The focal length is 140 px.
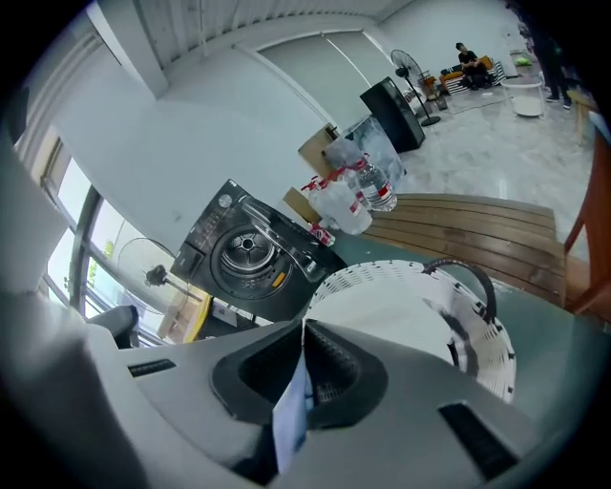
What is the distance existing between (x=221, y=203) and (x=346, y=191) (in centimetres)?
80.2

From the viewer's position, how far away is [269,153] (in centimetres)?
132.4

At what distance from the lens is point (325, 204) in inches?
42.18

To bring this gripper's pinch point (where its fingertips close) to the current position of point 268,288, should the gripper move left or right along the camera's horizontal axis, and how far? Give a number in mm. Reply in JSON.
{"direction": "left", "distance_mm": 226}

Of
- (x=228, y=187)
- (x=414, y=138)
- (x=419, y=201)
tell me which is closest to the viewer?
(x=228, y=187)

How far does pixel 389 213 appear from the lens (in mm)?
1078

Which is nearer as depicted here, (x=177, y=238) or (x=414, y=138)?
(x=177, y=238)

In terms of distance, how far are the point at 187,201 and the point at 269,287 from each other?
3.865ft

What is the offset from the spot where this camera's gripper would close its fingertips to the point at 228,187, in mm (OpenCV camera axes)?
(-375, -347, 522)

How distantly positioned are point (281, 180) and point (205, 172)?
0.766 meters

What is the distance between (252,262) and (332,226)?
2.595 feet

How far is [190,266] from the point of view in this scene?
0.623m

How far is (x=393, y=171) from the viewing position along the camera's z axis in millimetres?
1343

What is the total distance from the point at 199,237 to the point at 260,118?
142.0cm

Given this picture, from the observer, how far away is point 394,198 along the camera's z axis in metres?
1.109

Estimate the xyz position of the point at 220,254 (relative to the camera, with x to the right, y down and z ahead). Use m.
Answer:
(-0.460, 0.038, 0.701)

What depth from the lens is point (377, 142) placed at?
117.8cm

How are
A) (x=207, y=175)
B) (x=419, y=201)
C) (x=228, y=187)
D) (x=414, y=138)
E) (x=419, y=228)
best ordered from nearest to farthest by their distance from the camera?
(x=228, y=187)
(x=419, y=228)
(x=419, y=201)
(x=207, y=175)
(x=414, y=138)

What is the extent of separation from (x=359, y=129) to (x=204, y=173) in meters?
1.515

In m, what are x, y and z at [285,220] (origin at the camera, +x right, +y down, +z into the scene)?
(-0.049, -0.065, 0.337)

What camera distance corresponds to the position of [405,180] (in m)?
1.366

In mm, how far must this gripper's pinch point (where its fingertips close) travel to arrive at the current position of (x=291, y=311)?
932

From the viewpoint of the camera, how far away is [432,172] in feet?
3.700

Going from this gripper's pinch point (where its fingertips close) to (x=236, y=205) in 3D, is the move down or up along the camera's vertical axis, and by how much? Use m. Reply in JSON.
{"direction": "up", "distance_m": 0.259}

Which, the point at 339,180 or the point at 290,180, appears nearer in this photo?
the point at 339,180

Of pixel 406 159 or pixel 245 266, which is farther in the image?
pixel 406 159

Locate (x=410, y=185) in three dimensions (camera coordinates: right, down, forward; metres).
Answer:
(1.101, -0.656, 1.269)
